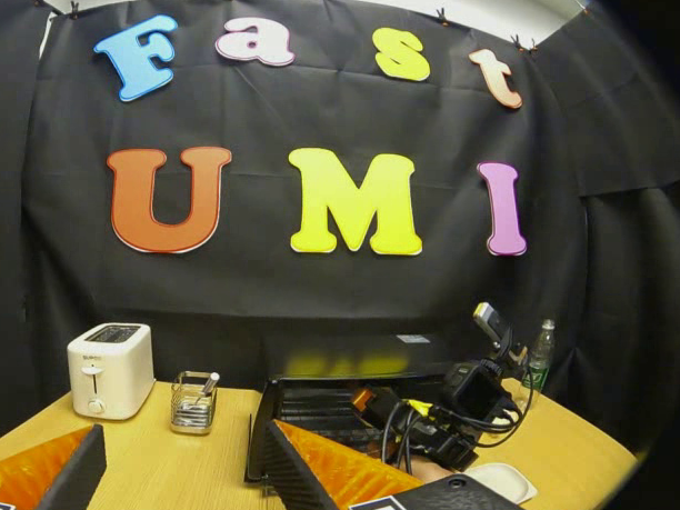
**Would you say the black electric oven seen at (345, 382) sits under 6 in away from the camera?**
No

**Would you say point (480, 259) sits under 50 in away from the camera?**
Yes

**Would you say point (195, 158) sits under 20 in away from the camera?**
No

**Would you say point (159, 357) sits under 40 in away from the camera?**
Yes

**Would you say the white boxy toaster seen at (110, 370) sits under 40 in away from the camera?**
Yes

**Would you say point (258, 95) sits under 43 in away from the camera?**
Yes

